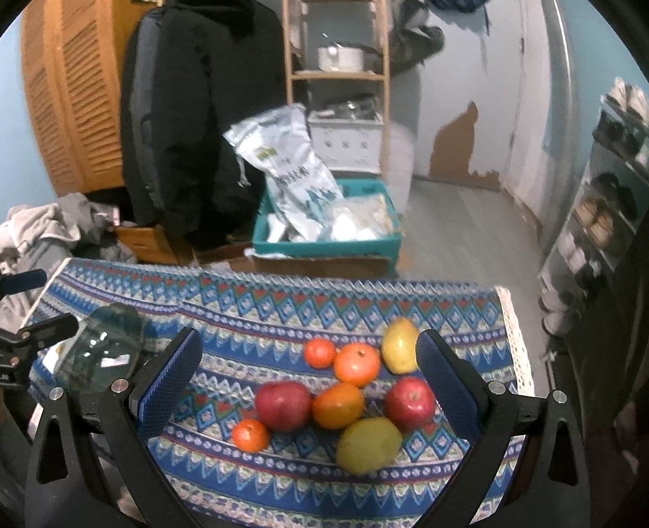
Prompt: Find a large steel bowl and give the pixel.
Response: I can't tell, because I don't see any large steel bowl.

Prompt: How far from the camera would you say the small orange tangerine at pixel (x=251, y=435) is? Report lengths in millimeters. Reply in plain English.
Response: Depth: 253 millimeters.

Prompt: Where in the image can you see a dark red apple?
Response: (x=283, y=405)

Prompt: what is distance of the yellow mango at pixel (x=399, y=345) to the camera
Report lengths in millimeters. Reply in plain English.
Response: Depth: 328 millimeters.

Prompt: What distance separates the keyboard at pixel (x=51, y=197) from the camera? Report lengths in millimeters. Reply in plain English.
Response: I don't see the keyboard anywhere in the frame.

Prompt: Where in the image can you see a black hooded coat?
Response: (x=201, y=111)

